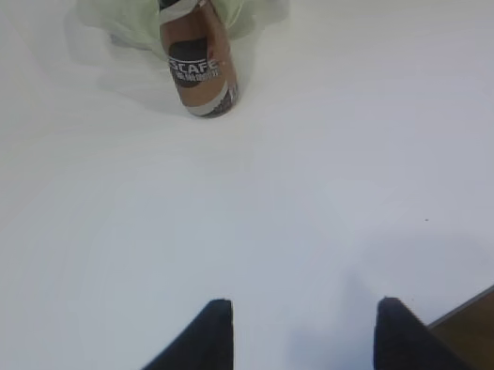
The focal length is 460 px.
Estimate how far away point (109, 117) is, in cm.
46.3
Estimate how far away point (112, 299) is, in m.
0.355
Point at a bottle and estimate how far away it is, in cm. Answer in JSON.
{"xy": [193, 33], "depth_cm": 38.0}
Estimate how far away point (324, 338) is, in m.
0.330
